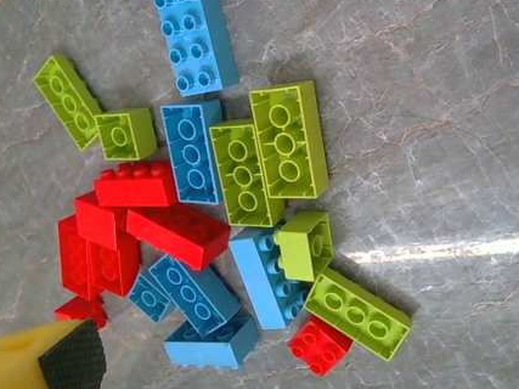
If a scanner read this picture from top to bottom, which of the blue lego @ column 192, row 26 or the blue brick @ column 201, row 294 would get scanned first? The blue lego
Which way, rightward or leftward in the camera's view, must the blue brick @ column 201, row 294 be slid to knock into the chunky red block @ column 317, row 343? Rightward
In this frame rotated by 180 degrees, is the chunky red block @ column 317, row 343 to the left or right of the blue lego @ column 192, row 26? Left
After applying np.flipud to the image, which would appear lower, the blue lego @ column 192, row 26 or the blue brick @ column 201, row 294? The blue lego
